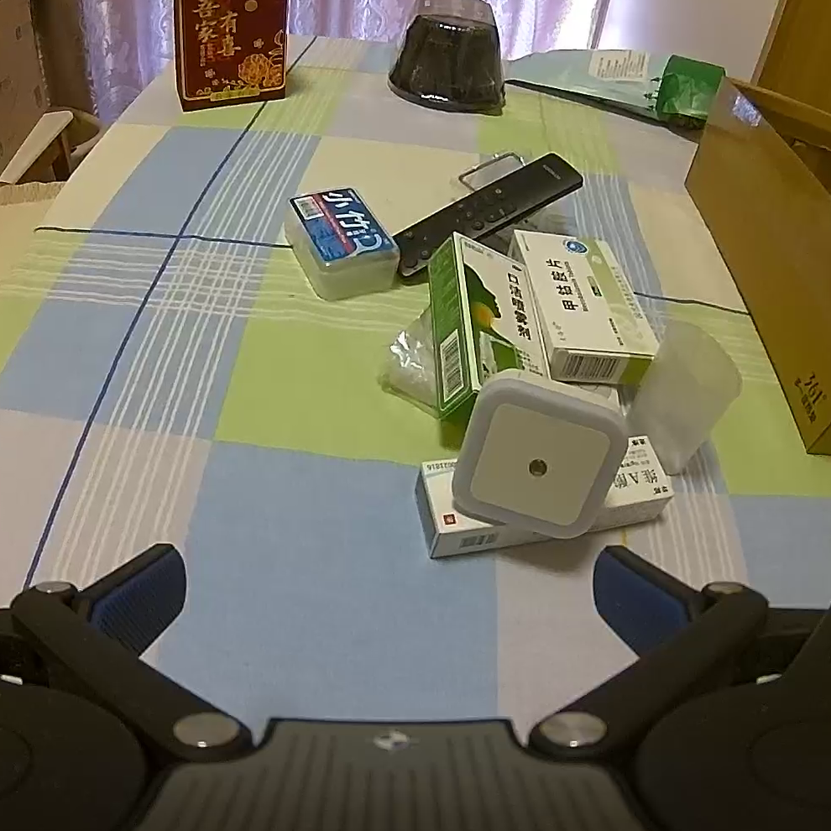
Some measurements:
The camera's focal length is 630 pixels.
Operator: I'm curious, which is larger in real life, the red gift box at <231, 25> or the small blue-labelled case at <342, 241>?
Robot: red gift box
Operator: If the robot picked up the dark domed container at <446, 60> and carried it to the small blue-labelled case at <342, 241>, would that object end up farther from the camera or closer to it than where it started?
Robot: closer
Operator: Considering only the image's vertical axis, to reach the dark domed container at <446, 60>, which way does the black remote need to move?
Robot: up
